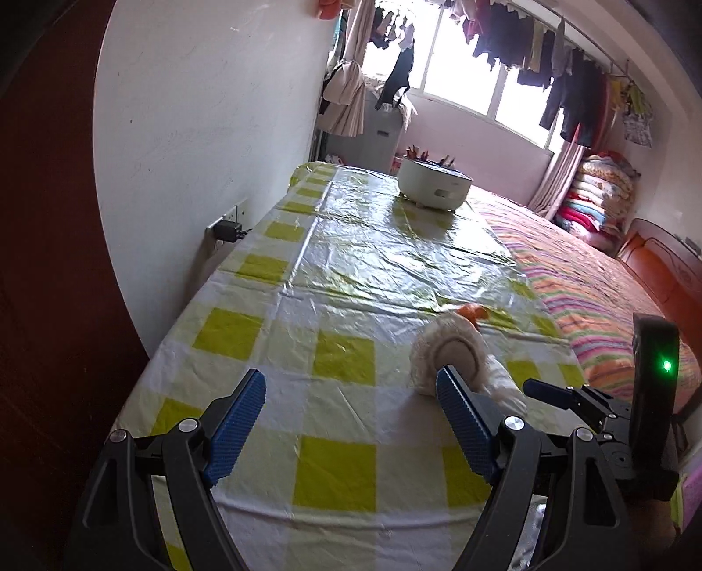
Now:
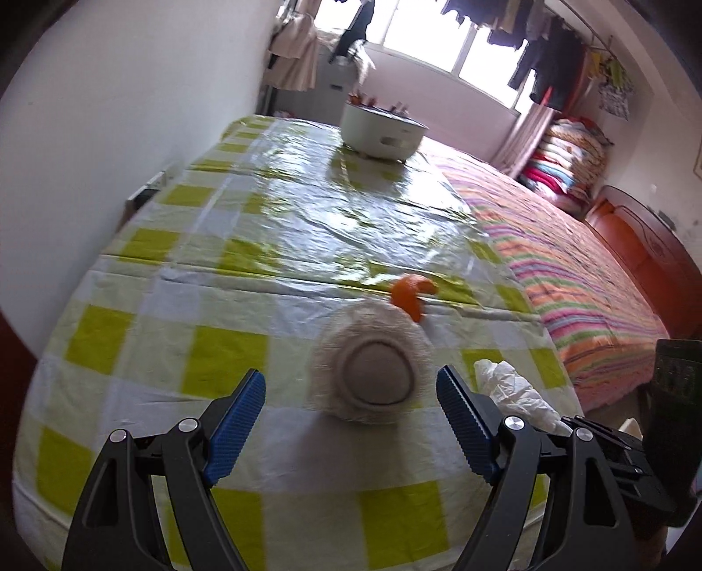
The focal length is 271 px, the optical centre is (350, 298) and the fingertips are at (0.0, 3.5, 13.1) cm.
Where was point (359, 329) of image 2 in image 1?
[444, 331]
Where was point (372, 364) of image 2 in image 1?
[453, 354]
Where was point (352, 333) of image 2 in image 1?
[438, 334]
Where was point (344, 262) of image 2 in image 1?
[419, 294]
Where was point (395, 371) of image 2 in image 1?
[468, 360]
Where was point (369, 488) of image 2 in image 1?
[449, 445]
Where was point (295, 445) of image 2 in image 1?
[397, 412]
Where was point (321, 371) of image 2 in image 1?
[418, 359]
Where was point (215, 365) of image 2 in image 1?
[336, 357]
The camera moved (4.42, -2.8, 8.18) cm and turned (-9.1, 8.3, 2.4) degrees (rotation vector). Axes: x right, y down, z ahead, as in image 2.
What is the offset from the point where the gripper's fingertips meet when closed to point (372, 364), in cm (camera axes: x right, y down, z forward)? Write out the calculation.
In image 1: (453, 354)
Lens distortion: too large to triangulate
Depth ≈ 15.1 cm
Right of the camera = (x - centre x) × depth / focal length = (372 - 350) × 15.1 / 271 = 1.2 cm
Down from the camera = (y - centre y) × depth / focal length = (364 - 298) × 15.1 / 271 = 3.7 cm
From the fingertips = (right, down, depth) - fingertips = (1.2, 3.7, 15.1) - (0.0, 3.5, 13.1) = (1.2, 0.2, 2.0) cm
Would closing now pinch that exact spot? no
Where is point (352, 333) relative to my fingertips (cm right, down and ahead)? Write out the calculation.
In image 1: (438, 334)
Lens distortion: too large to triangulate
Depth ≈ 15.3 cm
Right of the camera = (x - centre x) × depth / focal length = (352 - 350) × 15.3 / 271 = 0.1 cm
Down from the camera = (y - centre y) × depth / focal length = (333 - 298) × 15.3 / 271 = 2.0 cm
From the fingertips = (right, down, depth) - fingertips = (0.1, 2.0, 15.3) - (0.0, 3.5, 13.1) = (0.1, -1.5, 2.2) cm
Would closing now pinch that exact spot? no
